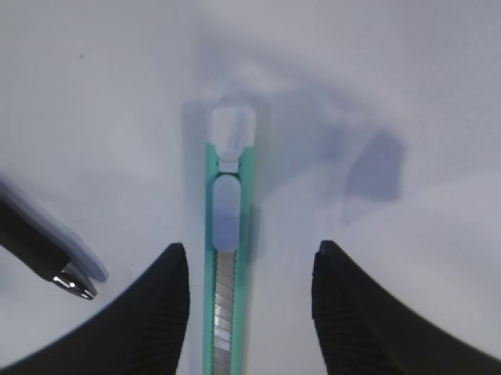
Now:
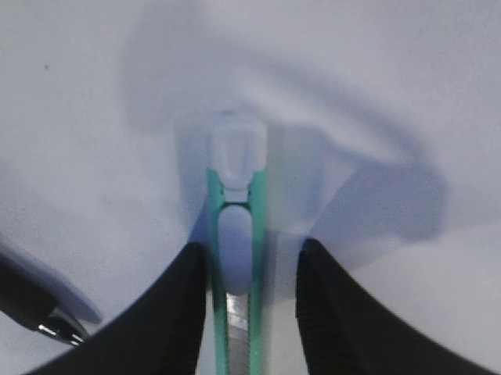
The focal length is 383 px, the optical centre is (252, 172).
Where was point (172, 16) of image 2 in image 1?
[184, 18]
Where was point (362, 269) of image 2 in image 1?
[333, 240]
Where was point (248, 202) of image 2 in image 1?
[238, 173]
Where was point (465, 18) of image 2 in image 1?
[417, 31]
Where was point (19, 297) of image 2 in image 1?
[38, 250]
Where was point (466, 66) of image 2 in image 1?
[418, 70]
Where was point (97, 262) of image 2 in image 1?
[107, 225]
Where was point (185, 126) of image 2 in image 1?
[190, 109]
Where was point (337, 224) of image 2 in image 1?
[313, 199]
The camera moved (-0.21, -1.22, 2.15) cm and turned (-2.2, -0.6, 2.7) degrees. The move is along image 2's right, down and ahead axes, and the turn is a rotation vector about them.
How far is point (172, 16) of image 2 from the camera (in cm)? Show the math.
Same point in image 1: (184, 18)
Lens distortion: small
Corrected for the turn = (184, 18) rotated by (2.2, 0.6, -2.7) degrees = (179, 4)
Shift in y = 4 - 16 = -12 px
Pixels from centre = 4 - 172 = -168 px
Depth = (focal length * move down - pixels from centre * move ahead) / shift = (383 * (-1.22) - (-168) * 2.15) / (-12) = (-467.26 - (-361.2)) / (-12) = -106.06 / (-12) = 8.8 cm
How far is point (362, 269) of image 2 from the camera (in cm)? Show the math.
Same point in image 1: (333, 240)
Lens distortion: small
Corrected for the turn = (333, 240) rotated by (2.2, 0.6, -2.7) degrees = (339, 221)
Shift in y = 221 - 269 = -48 px
Pixels from centre = 221 - 172 = 49 px
Depth = (focal length * move down - pixels from centre * move ahead) / shift = (383 * (-1.22) - 49 * 2.15) / (-48) = (-467.26 - 105.35) / (-48) = -572.61 / (-48) = 11.9 cm
